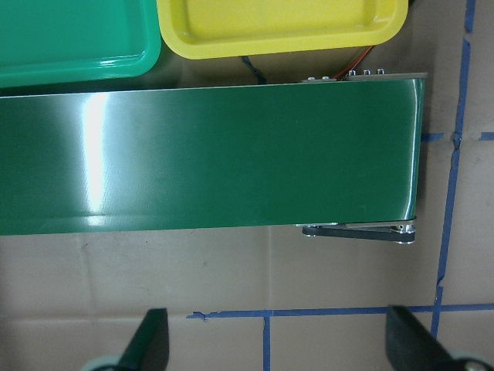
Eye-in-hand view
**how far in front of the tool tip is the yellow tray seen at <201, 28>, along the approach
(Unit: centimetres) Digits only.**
26.4

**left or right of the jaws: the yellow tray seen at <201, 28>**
left

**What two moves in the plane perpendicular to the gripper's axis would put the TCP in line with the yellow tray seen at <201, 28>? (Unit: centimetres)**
6.6 left; 21.2 up

